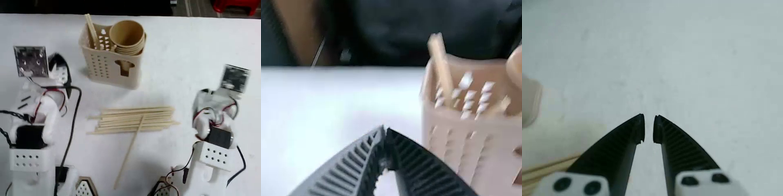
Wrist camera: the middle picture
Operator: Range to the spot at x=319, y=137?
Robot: 0.366 m
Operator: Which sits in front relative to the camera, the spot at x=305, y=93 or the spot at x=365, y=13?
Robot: The spot at x=305, y=93
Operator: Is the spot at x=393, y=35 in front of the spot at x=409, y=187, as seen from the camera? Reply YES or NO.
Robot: NO
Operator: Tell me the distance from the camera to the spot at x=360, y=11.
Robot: 0.546 m
